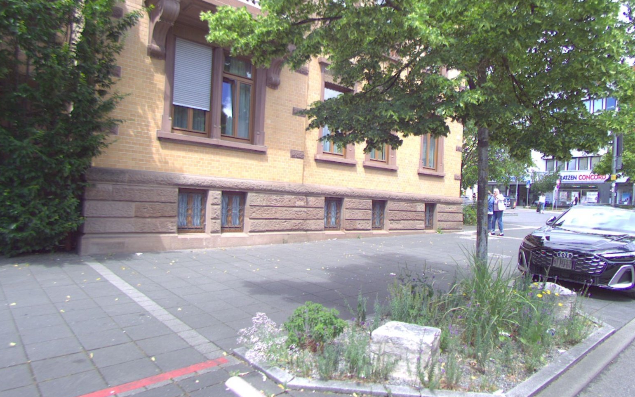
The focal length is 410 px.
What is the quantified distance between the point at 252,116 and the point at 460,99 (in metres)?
7.17

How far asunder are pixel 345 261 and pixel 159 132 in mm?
4562

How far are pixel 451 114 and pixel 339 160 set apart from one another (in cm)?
817

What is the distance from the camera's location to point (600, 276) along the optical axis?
6.34 metres

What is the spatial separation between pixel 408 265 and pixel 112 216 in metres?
5.81

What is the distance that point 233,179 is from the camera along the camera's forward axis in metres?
9.50

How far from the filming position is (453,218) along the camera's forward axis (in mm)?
15621

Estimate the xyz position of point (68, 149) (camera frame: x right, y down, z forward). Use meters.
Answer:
(-4.11, -0.78, 6.72)

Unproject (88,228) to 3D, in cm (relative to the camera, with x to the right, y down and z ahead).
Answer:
(-424, 53, 753)

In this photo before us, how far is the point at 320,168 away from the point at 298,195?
120 cm

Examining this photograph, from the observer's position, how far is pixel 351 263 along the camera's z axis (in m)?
8.06

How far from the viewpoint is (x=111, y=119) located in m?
7.44

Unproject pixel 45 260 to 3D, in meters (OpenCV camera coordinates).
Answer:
(-4.57, 1.00, 6.86)

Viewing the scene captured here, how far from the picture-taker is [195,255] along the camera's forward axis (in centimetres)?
789

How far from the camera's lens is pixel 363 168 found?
12530 mm

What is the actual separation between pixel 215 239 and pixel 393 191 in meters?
6.47

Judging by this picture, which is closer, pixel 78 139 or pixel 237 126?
pixel 78 139

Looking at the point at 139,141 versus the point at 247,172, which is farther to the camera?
the point at 247,172

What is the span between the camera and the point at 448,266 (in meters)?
8.29

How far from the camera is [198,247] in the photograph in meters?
8.82

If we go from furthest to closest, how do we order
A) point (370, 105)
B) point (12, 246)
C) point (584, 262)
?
point (12, 246), point (584, 262), point (370, 105)

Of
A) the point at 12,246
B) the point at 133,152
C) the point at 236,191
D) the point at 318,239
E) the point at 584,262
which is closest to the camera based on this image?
the point at 584,262

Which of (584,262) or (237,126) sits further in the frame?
(237,126)
